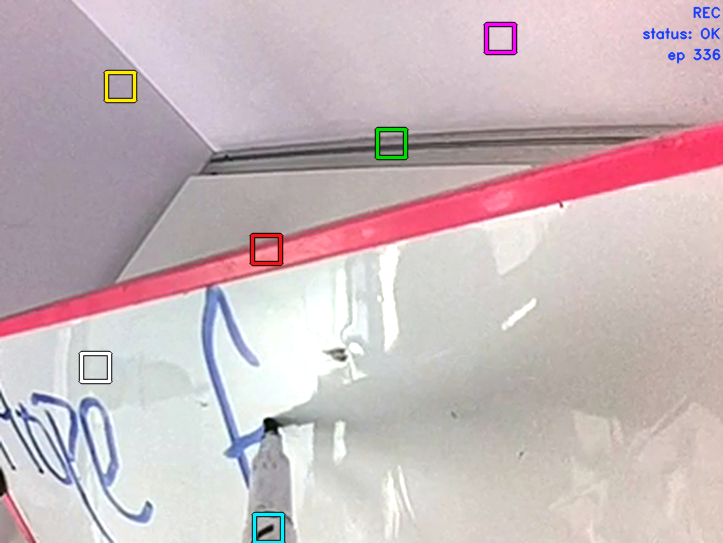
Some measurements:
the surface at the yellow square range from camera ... 75.4 centimeters
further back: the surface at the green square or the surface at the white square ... The surface at the green square
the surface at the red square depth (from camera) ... 13.4 centimeters
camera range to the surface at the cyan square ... 11.0 centimeters
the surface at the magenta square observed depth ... 48.3 centimeters
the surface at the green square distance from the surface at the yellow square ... 36.3 centimeters
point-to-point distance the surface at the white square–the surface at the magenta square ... 41.5 centimeters
